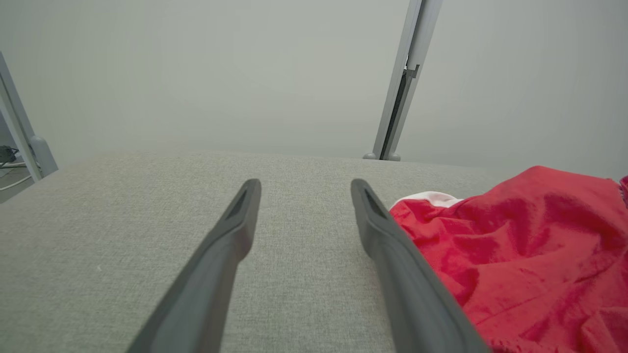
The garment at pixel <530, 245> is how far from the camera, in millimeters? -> About 198 millimeters from the camera.
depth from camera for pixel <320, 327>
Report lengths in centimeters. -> 17.1 centimeters from the camera.
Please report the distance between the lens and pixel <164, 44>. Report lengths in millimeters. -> Depth: 599 millimeters.
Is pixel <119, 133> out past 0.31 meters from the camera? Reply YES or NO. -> YES.
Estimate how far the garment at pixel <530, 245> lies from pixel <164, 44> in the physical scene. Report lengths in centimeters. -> Around 81.6 centimeters, point to point.
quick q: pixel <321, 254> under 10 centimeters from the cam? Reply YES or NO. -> NO.
